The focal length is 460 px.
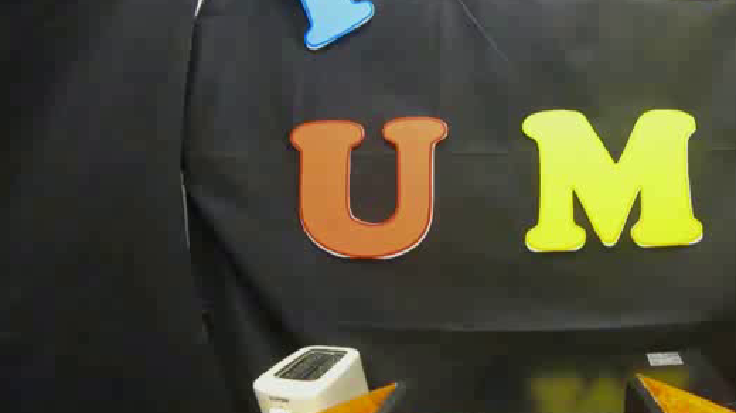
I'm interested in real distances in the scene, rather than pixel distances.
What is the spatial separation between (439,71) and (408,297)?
48.6cm

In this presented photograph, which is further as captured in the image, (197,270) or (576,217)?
(197,270)

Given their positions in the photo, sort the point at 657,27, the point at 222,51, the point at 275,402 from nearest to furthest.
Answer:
the point at 275,402
the point at 657,27
the point at 222,51

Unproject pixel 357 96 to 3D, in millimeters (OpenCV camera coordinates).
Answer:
(-29, -240, 870)

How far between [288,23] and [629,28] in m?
0.715

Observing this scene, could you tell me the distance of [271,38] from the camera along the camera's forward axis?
905 millimetres

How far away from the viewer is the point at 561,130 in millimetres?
753

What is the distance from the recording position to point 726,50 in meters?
0.631

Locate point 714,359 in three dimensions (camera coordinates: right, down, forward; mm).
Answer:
(622, 352, 623)

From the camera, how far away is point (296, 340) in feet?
2.887

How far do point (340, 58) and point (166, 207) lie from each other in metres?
0.481

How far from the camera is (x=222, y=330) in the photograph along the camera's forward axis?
92.4 centimetres

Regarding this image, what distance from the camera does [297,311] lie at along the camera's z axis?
877 mm

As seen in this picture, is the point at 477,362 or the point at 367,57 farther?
the point at 367,57

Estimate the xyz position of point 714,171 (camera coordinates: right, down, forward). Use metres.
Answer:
(0.627, -0.073, 0.650)

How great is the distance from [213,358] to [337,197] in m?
0.485

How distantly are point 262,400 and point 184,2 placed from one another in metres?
0.869

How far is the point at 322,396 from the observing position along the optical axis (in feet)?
1.956

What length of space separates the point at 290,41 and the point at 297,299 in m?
0.592

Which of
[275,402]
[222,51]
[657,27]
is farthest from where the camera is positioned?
[222,51]

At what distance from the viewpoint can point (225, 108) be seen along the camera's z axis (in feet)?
2.912

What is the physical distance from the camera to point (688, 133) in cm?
66.9

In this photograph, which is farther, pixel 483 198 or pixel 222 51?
pixel 222 51
